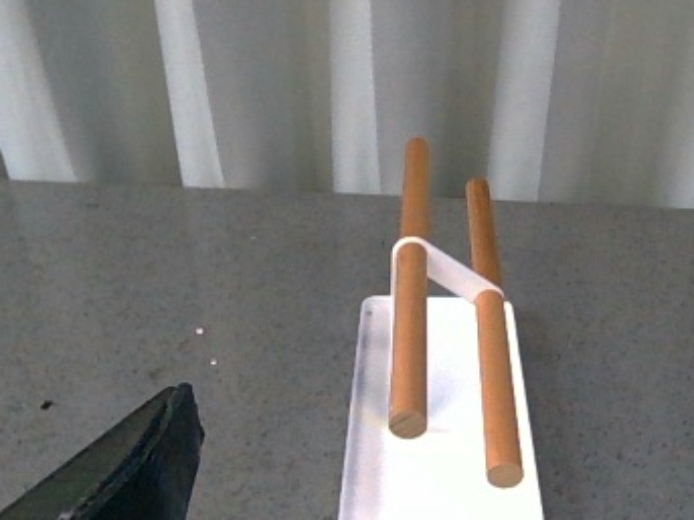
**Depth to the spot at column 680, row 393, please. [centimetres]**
49.9 centimetres

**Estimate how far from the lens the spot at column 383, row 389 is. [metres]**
0.509 metres

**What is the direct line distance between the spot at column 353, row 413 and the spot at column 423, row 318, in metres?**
0.153 metres

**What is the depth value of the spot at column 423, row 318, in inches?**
13.9 inches

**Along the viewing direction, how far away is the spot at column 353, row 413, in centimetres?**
48.9 centimetres

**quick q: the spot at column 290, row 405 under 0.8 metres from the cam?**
yes

